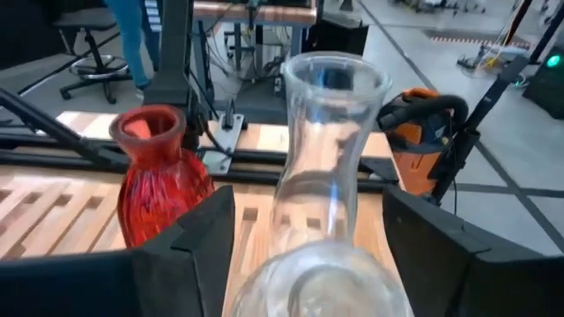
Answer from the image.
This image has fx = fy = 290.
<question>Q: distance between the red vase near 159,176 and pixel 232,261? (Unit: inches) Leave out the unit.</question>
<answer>10</answer>
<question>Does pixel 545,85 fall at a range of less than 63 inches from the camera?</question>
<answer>No</answer>
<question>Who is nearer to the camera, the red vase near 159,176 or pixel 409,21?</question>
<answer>red vase near 159,176</answer>
